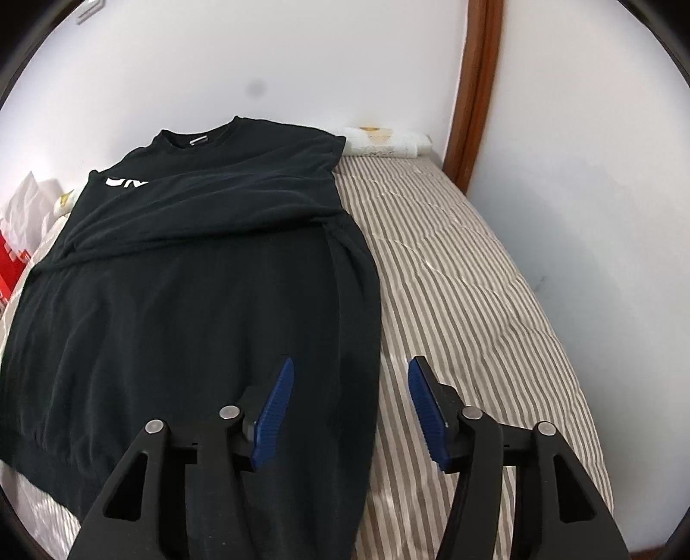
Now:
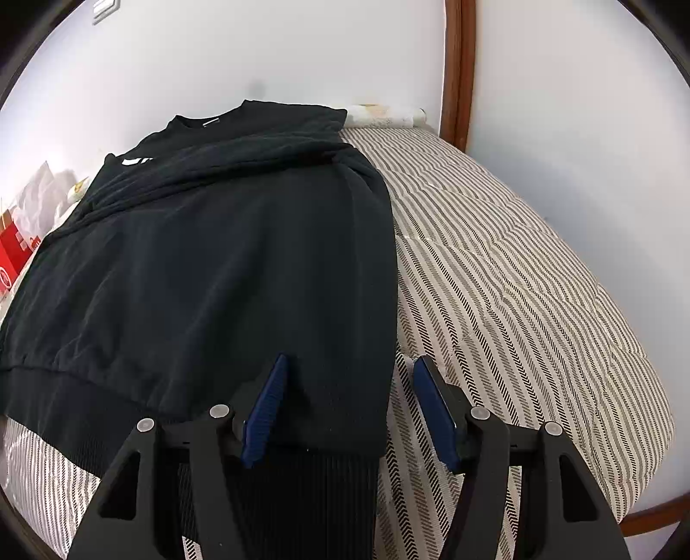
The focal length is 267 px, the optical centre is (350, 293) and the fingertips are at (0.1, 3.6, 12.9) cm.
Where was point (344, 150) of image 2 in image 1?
[336, 218]
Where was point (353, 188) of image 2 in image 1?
[340, 274]
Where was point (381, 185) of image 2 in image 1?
[370, 273]
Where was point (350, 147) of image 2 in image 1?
[343, 206]
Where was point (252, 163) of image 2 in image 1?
[233, 227]
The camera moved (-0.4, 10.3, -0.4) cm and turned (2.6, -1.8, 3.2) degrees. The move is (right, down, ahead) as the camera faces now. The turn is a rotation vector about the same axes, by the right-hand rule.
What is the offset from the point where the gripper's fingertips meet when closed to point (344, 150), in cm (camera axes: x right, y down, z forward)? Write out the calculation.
Match in image 1: (336, 218)
Lens distortion: too large to triangulate
Estimated depth ≈ 27.9 cm
Right of the camera ≈ -0.8 cm
Down from the camera ≈ -16.6 cm
From the fingertips = (right, down, depth) - fingertips = (-0.8, -16.6, 27.9) - (0.1, 3.6, 12.9) = (-0.9, -20.2, 15.0) cm
Between the fingers? no
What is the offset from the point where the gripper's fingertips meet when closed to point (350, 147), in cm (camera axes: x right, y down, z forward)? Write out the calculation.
Match in image 1: (343, 206)
Lens distortion: too large to triangulate
Estimated depth ≈ 28.1 cm
Right of the camera ≈ 0.0 cm
Down from the camera ≈ -17.3 cm
From the fingertips = (right, down, depth) - fingertips = (0.0, -17.3, 28.1) - (0.1, 3.6, 12.9) = (-0.1, -20.9, 15.2) cm
Between the fingers? no
